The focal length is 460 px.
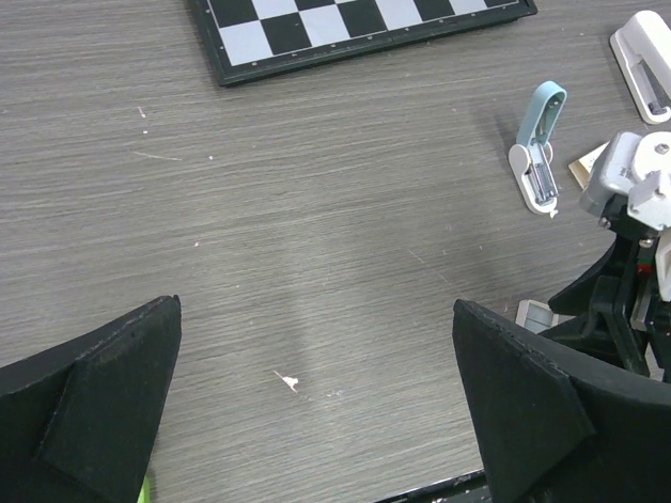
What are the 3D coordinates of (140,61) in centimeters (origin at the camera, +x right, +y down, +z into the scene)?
(-16.2, -15.8, 37.7)

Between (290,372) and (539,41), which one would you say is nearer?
(290,372)

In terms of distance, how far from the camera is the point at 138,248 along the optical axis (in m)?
0.35

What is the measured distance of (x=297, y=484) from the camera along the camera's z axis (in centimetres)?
33.3

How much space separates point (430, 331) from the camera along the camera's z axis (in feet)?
1.24

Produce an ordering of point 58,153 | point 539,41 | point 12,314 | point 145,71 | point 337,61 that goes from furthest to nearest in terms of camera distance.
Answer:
1. point 539,41
2. point 337,61
3. point 145,71
4. point 58,153
5. point 12,314

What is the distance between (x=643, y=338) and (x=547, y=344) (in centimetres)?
20.0

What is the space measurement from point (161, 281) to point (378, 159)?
0.20 m

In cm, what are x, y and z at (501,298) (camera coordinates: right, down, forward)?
(14.1, 4.0, 39.6)

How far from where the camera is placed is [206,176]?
14.48 inches

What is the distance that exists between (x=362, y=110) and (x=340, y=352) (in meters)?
0.21

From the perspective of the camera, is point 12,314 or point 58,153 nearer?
point 12,314

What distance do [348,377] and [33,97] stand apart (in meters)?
0.33

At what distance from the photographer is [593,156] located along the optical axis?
1.405 ft

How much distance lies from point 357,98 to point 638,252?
0.25m

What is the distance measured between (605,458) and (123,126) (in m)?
0.38

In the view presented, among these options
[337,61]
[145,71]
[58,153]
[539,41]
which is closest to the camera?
[58,153]

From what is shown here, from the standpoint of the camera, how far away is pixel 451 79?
43.3 cm

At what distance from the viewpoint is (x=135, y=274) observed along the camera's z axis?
341 millimetres

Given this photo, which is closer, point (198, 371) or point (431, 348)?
point (198, 371)

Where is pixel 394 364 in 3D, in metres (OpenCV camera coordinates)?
(0.047, 0.089, 0.366)

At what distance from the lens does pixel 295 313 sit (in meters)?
0.36

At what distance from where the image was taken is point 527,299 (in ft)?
1.31
